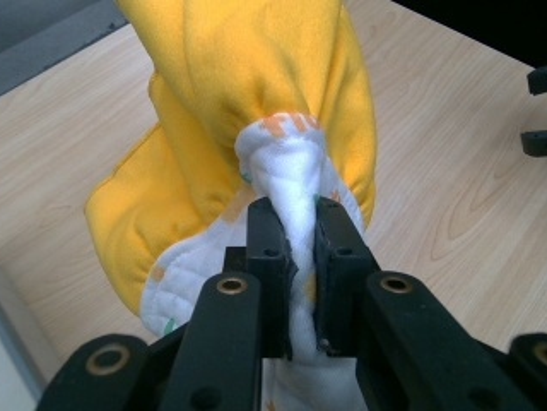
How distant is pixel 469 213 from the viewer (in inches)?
13.76

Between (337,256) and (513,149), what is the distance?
0.393 m

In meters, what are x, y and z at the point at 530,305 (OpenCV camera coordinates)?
(0.208, 0.081, 0.309)

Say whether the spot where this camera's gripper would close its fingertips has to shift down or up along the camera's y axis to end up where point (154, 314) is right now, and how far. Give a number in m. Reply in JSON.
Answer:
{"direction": "down", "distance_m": 0.034}

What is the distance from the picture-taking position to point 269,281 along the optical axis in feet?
0.259

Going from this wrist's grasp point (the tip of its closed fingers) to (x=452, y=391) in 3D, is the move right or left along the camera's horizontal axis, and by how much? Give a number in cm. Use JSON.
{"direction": "right", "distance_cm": 1.9}

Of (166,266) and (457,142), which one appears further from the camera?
(457,142)

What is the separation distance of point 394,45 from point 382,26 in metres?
0.038

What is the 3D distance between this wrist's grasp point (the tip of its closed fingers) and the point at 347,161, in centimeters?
4.8

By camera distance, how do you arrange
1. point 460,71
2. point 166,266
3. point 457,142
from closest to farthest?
point 166,266, point 457,142, point 460,71

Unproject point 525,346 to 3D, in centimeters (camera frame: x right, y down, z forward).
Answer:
(3.9, 2.2, 5.9)

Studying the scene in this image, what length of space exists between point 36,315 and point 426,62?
48.3 centimetres

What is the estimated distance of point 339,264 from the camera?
77 mm

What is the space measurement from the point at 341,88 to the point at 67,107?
38.2cm

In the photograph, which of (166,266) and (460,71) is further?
(460,71)

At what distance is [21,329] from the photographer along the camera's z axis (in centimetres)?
23.5

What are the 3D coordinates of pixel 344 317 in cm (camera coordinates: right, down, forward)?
(1.5, 2.4, 8.1)

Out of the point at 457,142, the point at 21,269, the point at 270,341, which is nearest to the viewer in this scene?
the point at 270,341

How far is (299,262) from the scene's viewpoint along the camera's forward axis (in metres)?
0.090

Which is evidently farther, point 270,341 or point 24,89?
point 24,89

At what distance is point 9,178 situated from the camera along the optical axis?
35.7cm

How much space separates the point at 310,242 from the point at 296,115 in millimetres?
32

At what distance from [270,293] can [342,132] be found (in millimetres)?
78

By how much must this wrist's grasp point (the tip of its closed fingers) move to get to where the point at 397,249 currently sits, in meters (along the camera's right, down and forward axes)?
(0.104, 0.031, 0.215)

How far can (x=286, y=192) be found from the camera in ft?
0.307

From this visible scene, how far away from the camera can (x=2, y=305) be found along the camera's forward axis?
0.230 m

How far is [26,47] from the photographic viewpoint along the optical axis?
1.349m
